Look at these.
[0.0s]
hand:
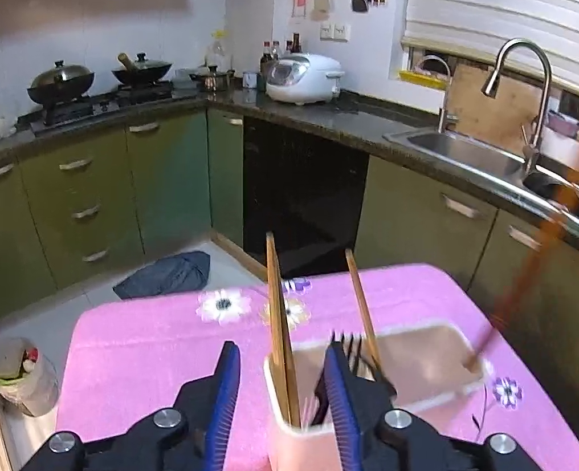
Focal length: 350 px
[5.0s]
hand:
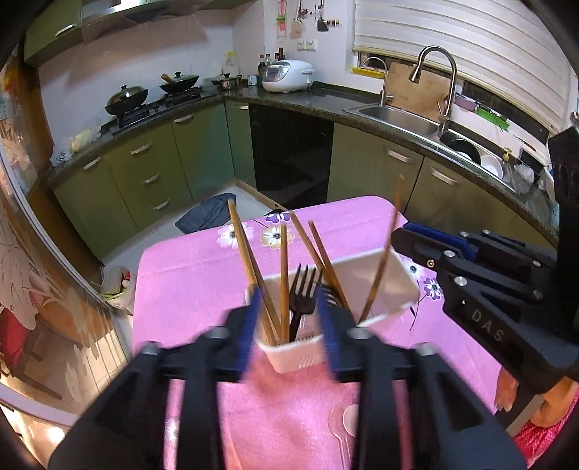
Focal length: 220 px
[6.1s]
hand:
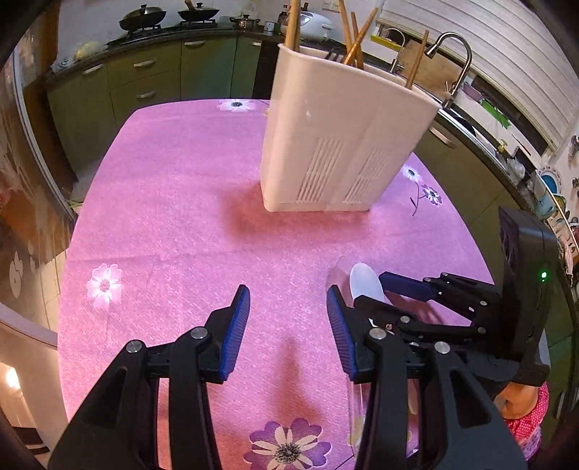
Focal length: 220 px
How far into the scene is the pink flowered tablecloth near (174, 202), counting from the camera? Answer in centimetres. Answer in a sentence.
Measured from the camera, the pink flowered tablecloth near (174, 202) is 21.3 cm away.

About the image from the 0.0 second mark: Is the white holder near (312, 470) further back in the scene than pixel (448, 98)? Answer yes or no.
No.

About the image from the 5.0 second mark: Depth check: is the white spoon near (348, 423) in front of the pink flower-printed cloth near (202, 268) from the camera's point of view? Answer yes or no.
Yes.

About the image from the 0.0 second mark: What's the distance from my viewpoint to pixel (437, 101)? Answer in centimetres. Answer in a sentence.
In camera coordinates, pixel (437, 101) has a depth of 131.2 cm.

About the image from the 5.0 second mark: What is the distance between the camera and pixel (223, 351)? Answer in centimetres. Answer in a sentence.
The distance between the camera and pixel (223, 351) comes out to 7.2 cm.

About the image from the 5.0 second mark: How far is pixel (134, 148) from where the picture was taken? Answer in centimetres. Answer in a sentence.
Looking through the camera, pixel (134, 148) is about 102.1 cm away.

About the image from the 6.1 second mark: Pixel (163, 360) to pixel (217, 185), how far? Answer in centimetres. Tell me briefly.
Straight-line distance, pixel (163, 360) to pixel (217, 185): 20.5 cm.

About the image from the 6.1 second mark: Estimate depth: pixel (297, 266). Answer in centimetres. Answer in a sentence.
In camera coordinates, pixel (297, 266) has a depth of 20.4 cm.

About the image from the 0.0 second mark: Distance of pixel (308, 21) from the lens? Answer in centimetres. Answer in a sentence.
The distance from the camera to pixel (308, 21) is 160.3 cm.

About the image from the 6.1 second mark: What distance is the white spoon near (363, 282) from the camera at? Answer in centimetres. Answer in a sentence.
In camera coordinates, the white spoon near (363, 282) has a depth of 19.2 cm.

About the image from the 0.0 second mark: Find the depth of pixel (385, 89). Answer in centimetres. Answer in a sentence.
Pixel (385, 89) lies at roughly 146.2 cm from the camera.

